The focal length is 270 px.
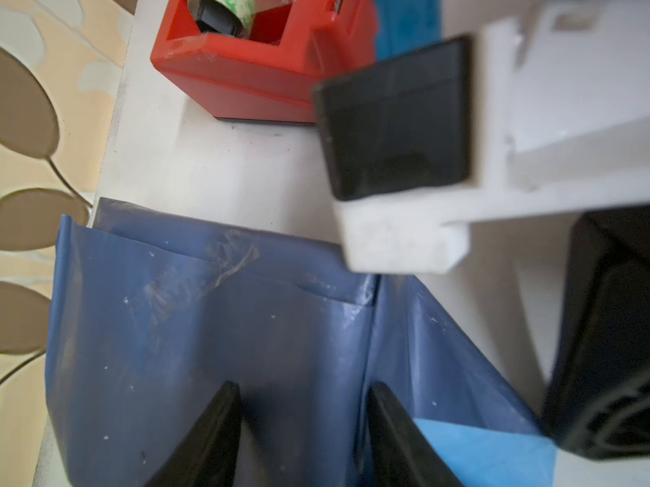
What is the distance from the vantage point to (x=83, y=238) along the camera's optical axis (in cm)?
14.1

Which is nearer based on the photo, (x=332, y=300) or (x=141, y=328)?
(x=332, y=300)

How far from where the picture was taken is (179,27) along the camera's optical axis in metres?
0.174

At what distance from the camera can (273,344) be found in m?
0.086

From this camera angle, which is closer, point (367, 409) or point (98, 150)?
point (367, 409)

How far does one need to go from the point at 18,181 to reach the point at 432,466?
0.436 m

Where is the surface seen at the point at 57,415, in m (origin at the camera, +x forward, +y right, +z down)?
(0.146, -0.155, 0.093)

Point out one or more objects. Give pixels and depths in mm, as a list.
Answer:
- paper (211, 337): 99 mm

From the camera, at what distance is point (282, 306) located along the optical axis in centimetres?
8.7

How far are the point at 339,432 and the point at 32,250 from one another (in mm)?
402

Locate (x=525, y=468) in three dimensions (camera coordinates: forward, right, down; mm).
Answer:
(115, 80, 84)

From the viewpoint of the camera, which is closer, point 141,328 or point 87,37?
point 141,328

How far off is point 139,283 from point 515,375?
171 mm

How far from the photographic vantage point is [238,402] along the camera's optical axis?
8.8cm

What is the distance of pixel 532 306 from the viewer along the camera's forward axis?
4.98 inches

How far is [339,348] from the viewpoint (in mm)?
77

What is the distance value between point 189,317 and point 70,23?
0.435 m

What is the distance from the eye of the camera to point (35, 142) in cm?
28.6
